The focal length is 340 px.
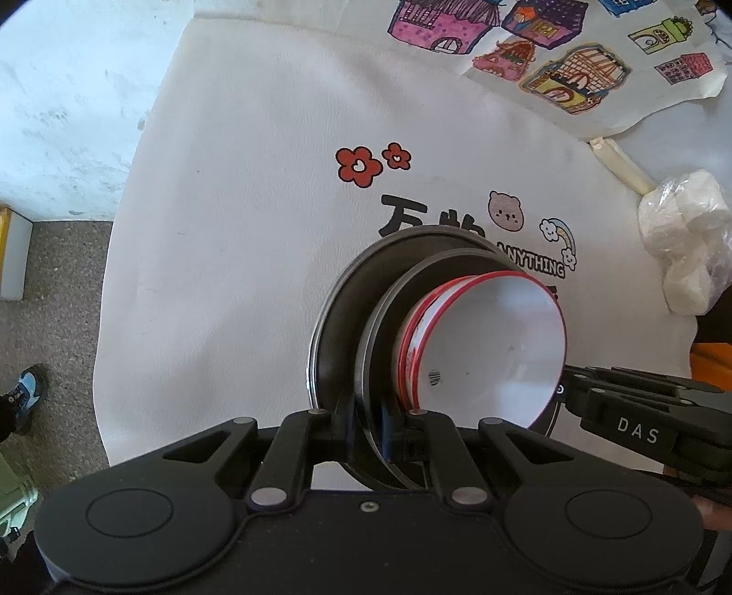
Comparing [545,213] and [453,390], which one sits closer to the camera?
[453,390]

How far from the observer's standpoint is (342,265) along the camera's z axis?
206 millimetres

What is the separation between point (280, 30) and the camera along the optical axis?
0.193 meters

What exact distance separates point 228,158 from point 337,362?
142mm

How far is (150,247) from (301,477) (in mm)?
168

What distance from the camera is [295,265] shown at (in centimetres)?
19.6

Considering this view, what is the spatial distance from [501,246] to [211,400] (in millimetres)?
231

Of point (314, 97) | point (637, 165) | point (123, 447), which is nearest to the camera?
point (123, 447)

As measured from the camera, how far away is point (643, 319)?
1.103ft

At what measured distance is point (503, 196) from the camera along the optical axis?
25.6 centimetres

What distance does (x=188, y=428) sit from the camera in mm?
168

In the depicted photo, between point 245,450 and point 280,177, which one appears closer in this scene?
point 245,450

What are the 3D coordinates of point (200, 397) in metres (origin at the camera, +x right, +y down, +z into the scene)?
(-0.095, 0.048, 0.172)

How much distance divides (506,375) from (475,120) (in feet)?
0.709

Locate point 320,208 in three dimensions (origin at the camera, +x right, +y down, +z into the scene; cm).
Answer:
(-3.0, -6.4, 20.3)

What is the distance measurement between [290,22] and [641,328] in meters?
0.499

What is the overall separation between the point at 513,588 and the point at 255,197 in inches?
8.24

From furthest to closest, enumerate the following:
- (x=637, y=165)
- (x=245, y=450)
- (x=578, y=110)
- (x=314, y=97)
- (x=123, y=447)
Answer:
(x=637, y=165) > (x=578, y=110) > (x=314, y=97) > (x=123, y=447) > (x=245, y=450)

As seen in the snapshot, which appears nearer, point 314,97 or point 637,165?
point 314,97

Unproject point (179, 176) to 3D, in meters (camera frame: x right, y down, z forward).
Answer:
(-0.115, -0.082, 0.173)

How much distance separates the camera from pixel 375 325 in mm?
142

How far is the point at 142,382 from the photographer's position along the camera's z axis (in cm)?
16.0

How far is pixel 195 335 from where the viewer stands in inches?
6.83
